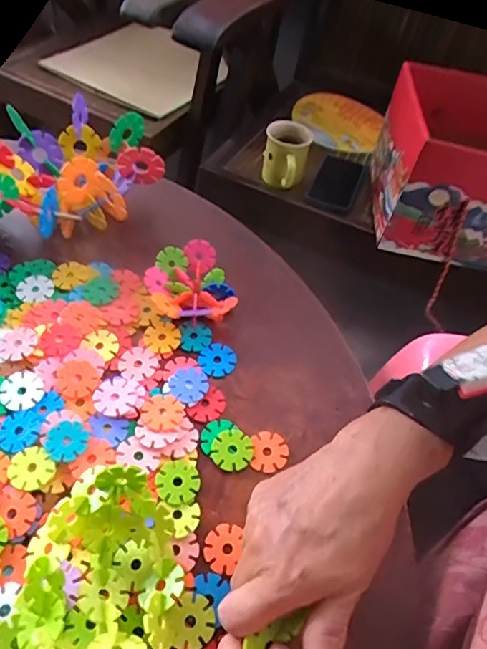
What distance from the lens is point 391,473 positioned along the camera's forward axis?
28.1 cm

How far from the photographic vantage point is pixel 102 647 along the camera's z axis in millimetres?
279

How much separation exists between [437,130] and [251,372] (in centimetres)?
74.4

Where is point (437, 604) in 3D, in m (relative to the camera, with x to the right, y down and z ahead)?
(0.130, 0.188, 0.338)

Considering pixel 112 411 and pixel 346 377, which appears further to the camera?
pixel 346 377

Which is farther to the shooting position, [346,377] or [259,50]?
[259,50]

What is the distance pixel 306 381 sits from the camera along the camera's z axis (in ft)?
1.39

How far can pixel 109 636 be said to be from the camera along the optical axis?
288 mm

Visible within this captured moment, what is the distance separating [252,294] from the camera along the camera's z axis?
1.551 feet

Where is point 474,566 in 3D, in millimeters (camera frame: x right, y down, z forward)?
(161, 168, 349)

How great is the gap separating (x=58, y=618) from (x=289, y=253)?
2.381 feet

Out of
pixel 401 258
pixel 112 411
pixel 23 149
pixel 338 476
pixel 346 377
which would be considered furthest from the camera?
pixel 401 258

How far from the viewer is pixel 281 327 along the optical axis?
1.489 ft

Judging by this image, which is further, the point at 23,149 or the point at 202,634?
the point at 23,149

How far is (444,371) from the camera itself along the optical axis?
10.53 inches

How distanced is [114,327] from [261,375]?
0.13 m

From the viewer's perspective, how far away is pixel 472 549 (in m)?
0.36

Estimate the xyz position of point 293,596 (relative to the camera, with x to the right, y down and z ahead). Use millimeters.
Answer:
(26, 139, 257)

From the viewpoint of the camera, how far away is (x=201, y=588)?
32.9 cm

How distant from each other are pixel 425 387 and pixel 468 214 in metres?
0.52

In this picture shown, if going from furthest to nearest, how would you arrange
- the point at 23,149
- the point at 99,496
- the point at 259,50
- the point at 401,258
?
the point at 259,50
the point at 401,258
the point at 23,149
the point at 99,496

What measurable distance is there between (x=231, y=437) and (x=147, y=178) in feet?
0.85

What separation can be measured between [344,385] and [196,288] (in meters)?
0.15
